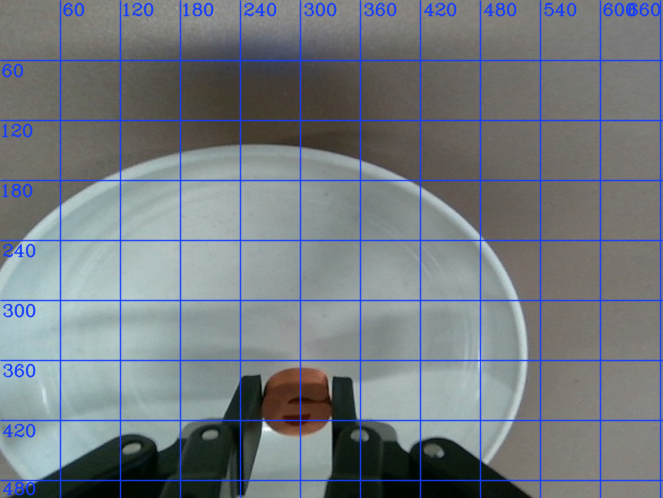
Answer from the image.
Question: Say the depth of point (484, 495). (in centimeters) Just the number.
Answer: 9.4

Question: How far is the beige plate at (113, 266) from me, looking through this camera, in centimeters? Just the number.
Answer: 15.3

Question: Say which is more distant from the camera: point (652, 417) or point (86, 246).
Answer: point (652, 417)

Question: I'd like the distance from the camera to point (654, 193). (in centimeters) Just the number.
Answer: 16.4

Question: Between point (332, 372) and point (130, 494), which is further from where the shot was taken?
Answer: point (332, 372)

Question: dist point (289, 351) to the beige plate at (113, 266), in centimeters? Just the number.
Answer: 7.4

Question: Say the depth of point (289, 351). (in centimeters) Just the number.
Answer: 17.6

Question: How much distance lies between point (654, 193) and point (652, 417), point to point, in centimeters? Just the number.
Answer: 12.3

